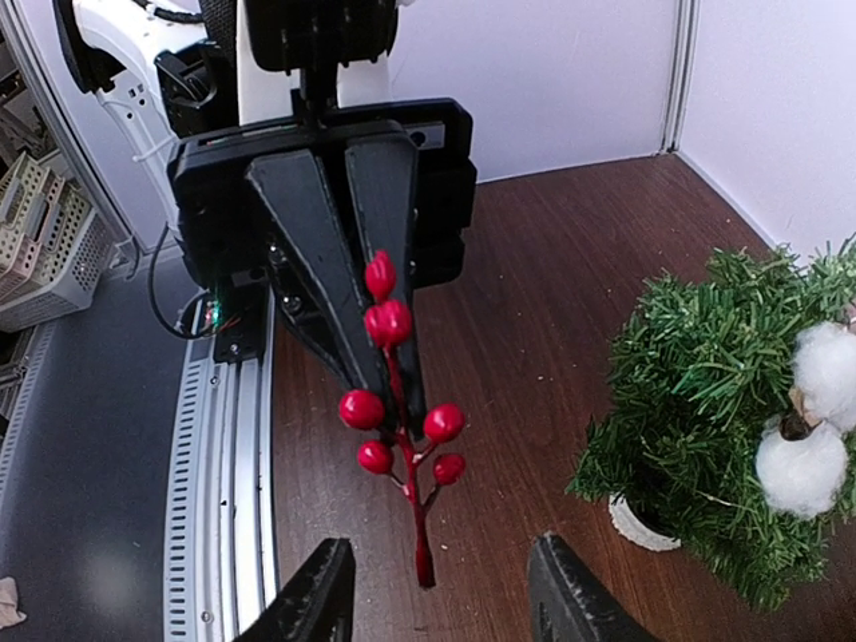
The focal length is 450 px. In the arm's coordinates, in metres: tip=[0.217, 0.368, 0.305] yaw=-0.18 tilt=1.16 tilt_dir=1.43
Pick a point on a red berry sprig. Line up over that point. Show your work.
Red berry sprig: at (361, 408)
Spot straight below the gripper: (477, 630)
Error right in the image ≈ -0.013 m
Error up in the image ≈ 0.024 m
Image right, in the arm's axes = (cos(yaw), sin(yaw)) = (cos(-0.18), sin(-0.18)) = (0.984, -0.179)
Image up, in the arm's axes = (-sin(yaw), cos(yaw)) = (0.179, 0.984)
Move = error right × image right + error up × image up = -0.013 × (0.984, -0.179) + 0.024 × (0.179, 0.984) = (-0.008, 0.026) m
New position = tip + move = (0.217, 0.368) + (-0.008, 0.026) = (0.209, 0.394) m
Length of the move = √((-0.008)² + 0.026²) = 0.027 m
Lined up to begin with (within 0.02 m)? 0.027 ≥ 0.02, so no
